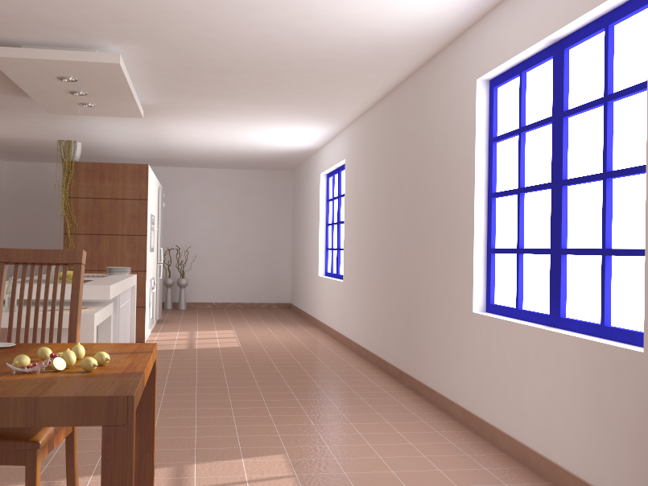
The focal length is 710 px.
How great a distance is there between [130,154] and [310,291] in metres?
3.49

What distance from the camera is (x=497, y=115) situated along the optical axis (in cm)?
438

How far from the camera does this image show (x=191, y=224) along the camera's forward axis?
1266cm

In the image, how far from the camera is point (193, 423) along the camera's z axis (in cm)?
434

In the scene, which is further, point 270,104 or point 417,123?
point 270,104

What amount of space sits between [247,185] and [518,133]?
916 centimetres

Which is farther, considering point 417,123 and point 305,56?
point 417,123

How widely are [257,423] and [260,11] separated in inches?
98.4

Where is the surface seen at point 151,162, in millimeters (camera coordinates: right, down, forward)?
(-2921, -1359, 12037)

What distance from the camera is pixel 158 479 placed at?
3288 millimetres

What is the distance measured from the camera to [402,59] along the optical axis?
17.4 feet

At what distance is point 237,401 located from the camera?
4.98m

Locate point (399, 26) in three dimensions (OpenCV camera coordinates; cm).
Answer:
(48, -137, 452)

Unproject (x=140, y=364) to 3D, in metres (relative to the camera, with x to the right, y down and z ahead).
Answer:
(-0.53, 0.35, 2.04)

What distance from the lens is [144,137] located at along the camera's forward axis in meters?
9.22

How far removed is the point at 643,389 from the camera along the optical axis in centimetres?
273

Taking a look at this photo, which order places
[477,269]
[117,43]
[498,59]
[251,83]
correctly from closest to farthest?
[498,59]
[477,269]
[117,43]
[251,83]

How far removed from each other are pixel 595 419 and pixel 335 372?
3396 mm

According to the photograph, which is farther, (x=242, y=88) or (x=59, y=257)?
(x=242, y=88)

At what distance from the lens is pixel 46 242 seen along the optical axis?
40.1 feet

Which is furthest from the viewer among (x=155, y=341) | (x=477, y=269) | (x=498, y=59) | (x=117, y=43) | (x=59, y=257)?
(x=155, y=341)

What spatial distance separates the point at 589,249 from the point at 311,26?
2.29 m

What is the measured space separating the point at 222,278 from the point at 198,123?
5.04m
